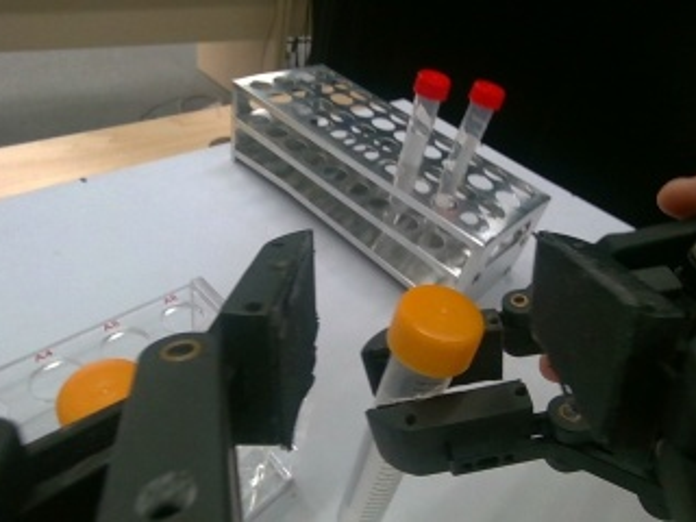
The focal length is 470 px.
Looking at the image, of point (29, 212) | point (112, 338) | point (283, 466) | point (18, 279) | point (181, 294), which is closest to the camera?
point (112, 338)

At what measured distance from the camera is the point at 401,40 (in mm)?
1278

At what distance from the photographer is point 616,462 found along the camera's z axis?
0.10 metres

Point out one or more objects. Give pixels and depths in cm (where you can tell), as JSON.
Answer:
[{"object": "clear plate", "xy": [177, 312]}, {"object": "orange cap", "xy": [438, 327], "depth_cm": 10.6}]

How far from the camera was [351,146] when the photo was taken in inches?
13.23

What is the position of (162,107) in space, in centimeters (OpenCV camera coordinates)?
(-75.7, -62.8, 197.3)

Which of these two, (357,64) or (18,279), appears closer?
(18,279)

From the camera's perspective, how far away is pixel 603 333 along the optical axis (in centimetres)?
7.6

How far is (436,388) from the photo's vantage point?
0.11 meters

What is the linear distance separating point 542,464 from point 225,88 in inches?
88.93

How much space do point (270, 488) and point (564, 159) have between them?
1.00 meters

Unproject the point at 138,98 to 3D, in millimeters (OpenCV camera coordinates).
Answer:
(-859, -667, 1987)

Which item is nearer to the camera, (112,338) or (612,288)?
(612,288)

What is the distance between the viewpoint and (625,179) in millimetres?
926

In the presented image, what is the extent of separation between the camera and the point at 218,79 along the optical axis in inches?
88.39

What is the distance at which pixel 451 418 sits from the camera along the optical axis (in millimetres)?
109

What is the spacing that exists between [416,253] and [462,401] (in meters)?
0.20

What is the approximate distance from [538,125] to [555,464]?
1067 mm
